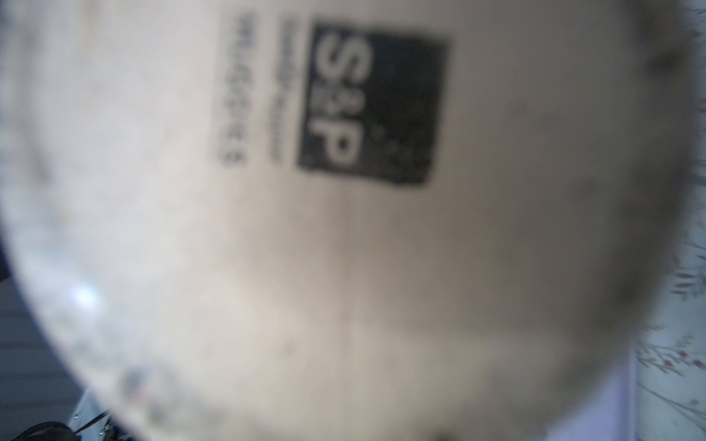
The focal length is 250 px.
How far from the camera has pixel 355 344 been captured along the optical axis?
0.136ft

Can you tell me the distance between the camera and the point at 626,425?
15.9 cm

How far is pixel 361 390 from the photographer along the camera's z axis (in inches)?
1.71

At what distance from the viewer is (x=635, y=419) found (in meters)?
0.157

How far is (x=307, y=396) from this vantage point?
4.6 centimetres

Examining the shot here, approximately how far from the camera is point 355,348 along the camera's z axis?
0.042 m

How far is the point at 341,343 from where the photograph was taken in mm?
41
